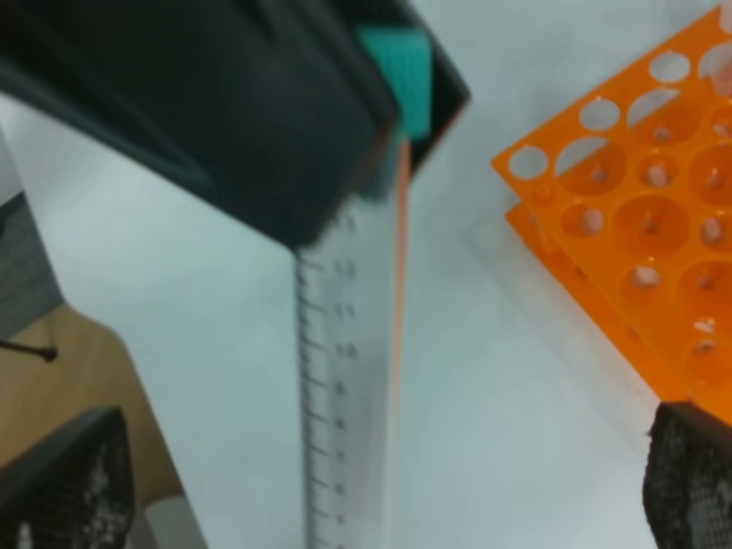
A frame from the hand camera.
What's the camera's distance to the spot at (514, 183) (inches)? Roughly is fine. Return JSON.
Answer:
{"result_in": 12}
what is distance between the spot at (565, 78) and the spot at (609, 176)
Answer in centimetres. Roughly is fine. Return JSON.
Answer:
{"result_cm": 9}
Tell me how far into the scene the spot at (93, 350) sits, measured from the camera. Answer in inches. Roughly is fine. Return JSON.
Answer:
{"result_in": 63}
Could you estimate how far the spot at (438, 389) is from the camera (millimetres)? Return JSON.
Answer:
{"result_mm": 334}
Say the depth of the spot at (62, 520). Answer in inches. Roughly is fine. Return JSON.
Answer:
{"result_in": 4}
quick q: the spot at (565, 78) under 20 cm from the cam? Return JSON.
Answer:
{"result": false}
